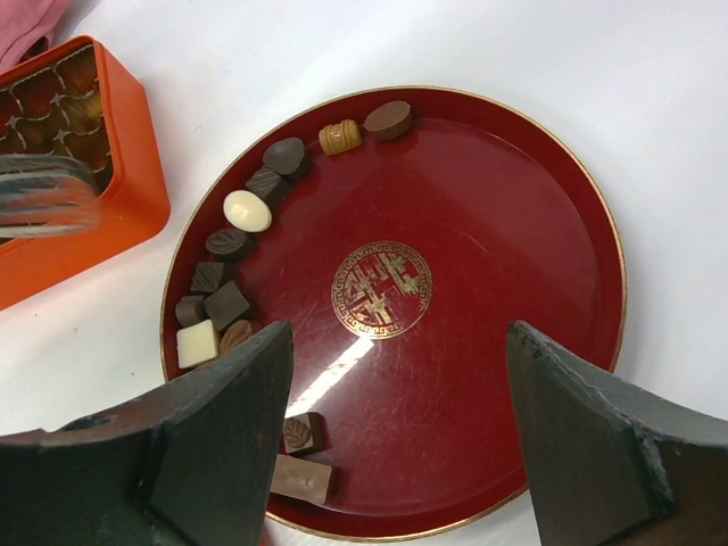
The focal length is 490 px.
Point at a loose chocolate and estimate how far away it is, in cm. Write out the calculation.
Pixel: (247, 211)
Edges: (224, 199), (271, 223)
Size in pixels = √((271 − 224)² + (223 − 199)²) = 53 px
Actual size ≈ 4.0 cm
Distance from the camera = focal length × actual size ÷ size in pixels = 490 × 4.0 ÷ 53 = 37.0 cm
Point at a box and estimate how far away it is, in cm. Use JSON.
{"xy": [133, 148], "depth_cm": 38.6}
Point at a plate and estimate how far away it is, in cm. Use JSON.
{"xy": [560, 205], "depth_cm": 32.4}
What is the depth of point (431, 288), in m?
0.324
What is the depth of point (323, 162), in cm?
38.0
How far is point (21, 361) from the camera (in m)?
0.380
